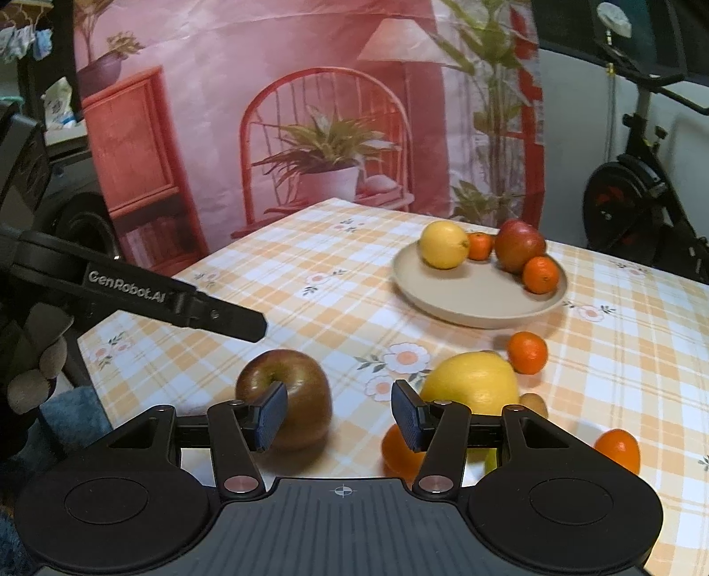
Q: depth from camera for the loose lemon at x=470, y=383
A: 177 millimeters from the camera.
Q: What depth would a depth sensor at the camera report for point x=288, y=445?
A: Point x=288, y=445 sits about 182 millimeters away.
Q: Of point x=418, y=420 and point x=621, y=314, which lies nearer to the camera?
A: That's point x=418, y=420.
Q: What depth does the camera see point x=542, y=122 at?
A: 768 millimeters, roughly.
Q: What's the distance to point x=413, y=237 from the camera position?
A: Maybe 483 millimeters.
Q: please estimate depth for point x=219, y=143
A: Around 620 millimeters.
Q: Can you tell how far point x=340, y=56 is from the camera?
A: Depth: 579 millimeters.
